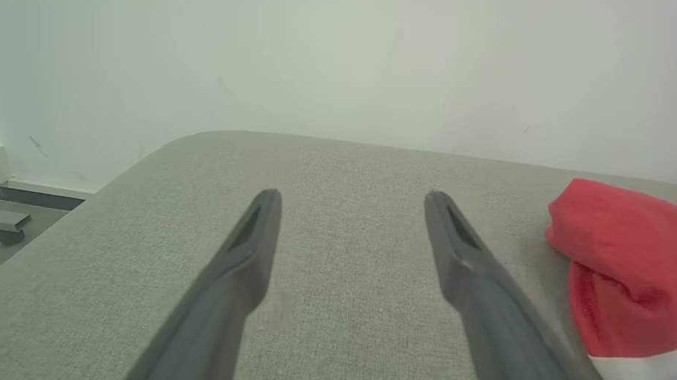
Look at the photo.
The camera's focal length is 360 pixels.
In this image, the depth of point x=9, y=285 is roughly 0.267 metres.
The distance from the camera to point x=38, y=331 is 0.232 metres.
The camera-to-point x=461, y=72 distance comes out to 0.633 metres.
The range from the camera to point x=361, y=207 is 0.354 metres.
